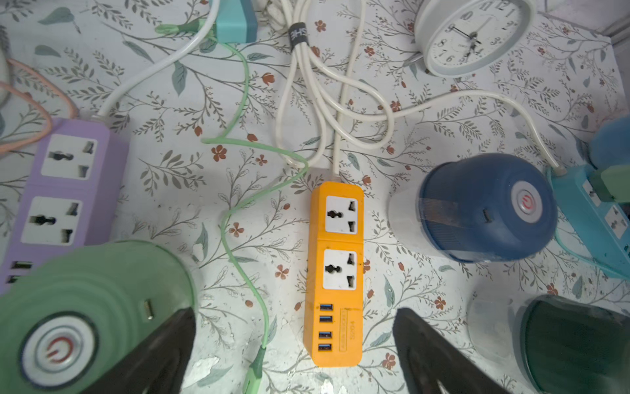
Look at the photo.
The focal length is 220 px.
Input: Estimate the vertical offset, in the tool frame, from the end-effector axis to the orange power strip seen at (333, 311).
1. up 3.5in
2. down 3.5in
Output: 2.
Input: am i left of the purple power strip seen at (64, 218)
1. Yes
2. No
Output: 2.
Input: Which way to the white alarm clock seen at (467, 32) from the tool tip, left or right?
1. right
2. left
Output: 1.
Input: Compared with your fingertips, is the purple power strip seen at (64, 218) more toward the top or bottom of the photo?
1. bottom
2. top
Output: 2.
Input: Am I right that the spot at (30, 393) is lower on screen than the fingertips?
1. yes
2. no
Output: 1.
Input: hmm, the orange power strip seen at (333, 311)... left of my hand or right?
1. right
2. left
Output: 1.
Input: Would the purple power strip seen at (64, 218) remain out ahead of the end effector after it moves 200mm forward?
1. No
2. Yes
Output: 1.
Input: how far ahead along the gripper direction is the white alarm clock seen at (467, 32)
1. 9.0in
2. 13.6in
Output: 1.
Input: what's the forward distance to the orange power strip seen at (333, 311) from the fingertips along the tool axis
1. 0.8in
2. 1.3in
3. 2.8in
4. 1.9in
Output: 3.
